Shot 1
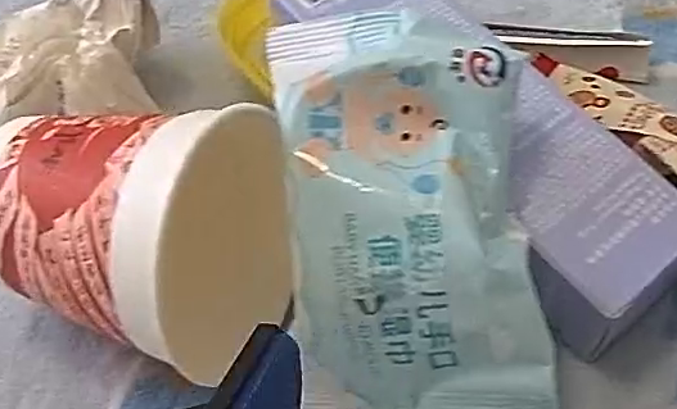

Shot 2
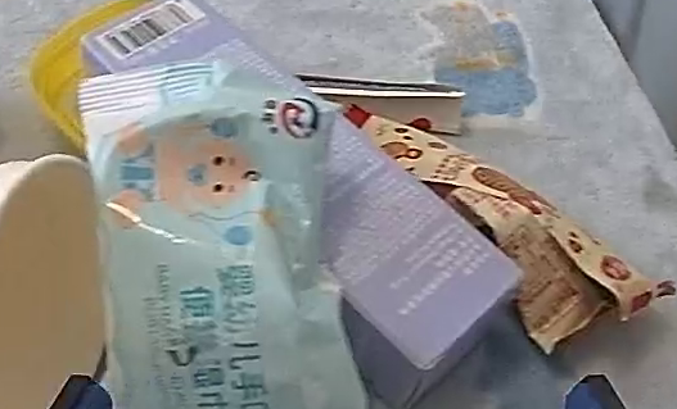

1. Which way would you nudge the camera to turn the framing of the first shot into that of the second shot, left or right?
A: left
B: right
B
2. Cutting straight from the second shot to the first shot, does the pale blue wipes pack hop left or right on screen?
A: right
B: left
A
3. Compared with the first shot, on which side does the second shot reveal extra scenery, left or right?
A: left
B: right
B
